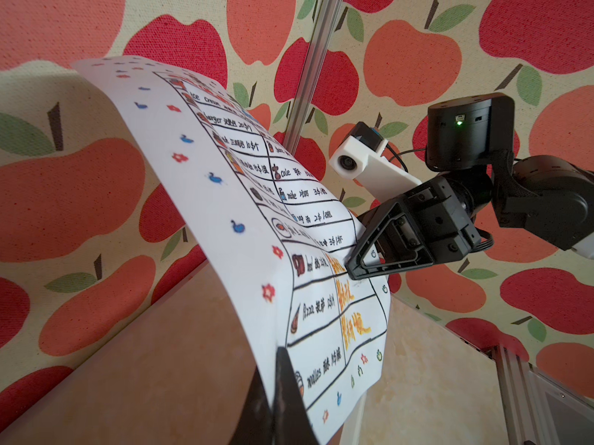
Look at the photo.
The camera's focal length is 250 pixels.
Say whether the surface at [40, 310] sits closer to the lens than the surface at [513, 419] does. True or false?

True.

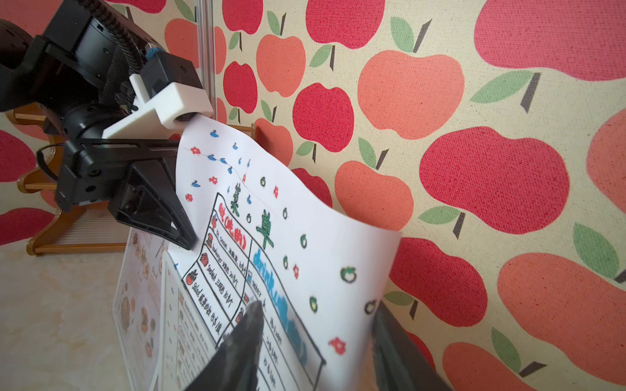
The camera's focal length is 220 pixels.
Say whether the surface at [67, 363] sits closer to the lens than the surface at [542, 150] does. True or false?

False.

